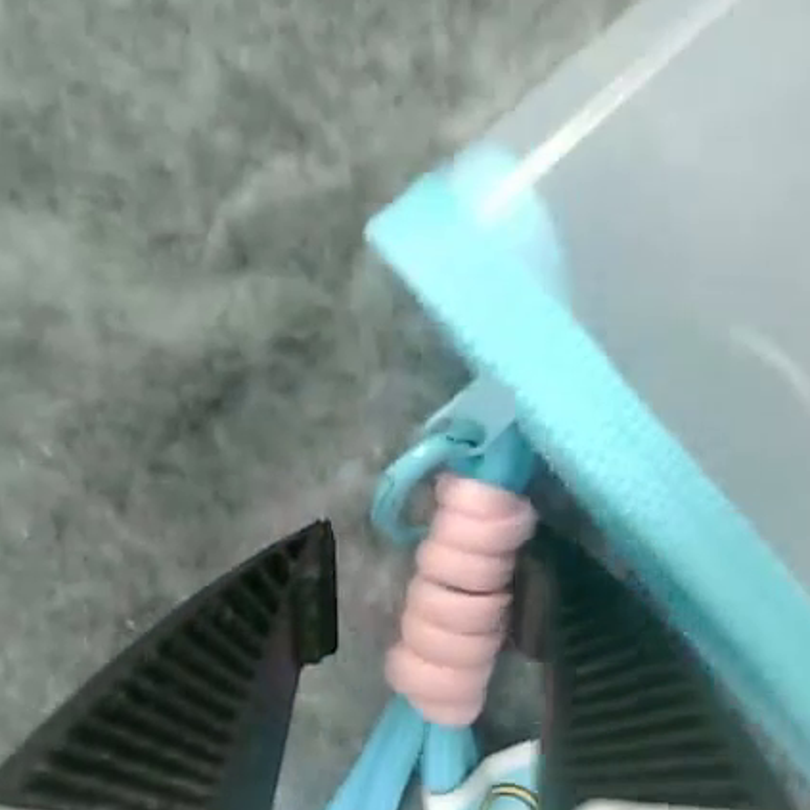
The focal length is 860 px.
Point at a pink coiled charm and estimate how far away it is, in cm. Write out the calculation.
Location: (454, 619)
Opposite edges: (408, 589), (506, 616)
Size in pixels = √((506 − 408)² + (616 − 589)²) = 102 px
Actual size ≈ 1.4 cm
Depth = focal length × actual size / size in pixels = 860 × 1.4 / 102 = 11.8 cm
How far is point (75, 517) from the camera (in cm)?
14.1
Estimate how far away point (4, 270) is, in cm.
13.5
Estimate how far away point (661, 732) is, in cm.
9.0
